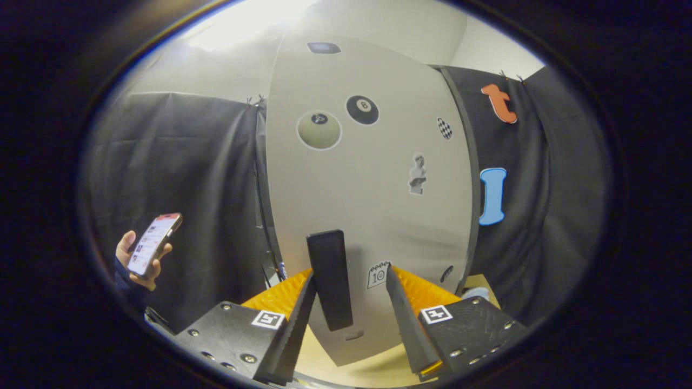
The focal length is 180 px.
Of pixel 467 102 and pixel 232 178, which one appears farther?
pixel 232 178

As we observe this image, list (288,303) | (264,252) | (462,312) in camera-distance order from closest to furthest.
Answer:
(462,312), (288,303), (264,252)

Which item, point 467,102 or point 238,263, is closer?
point 467,102

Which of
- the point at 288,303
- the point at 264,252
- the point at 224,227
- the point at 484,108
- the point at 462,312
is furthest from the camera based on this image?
the point at 264,252

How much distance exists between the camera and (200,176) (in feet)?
2.050

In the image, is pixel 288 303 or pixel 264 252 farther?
pixel 264 252

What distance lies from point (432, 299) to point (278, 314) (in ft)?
0.291

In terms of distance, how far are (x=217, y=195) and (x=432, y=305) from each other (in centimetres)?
94.7

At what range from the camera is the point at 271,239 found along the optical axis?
0.901 meters

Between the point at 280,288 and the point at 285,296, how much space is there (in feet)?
0.038

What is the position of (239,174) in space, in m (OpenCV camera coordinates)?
(-0.605, -0.168, 0.824)

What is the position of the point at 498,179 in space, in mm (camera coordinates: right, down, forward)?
(650, -114, 571)

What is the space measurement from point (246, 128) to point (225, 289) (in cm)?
104.5

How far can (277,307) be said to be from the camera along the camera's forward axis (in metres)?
0.079

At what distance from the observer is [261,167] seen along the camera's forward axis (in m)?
0.881

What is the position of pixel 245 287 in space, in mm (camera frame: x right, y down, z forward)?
(-593, 555, 754)

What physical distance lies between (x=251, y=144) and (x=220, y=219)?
0.513 metres

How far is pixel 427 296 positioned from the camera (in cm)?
8.8

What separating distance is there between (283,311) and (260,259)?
1.016m

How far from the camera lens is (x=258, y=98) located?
35.03 inches

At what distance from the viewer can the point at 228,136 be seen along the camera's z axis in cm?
74.4

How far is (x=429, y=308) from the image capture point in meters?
0.069

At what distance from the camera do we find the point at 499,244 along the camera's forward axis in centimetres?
60.5
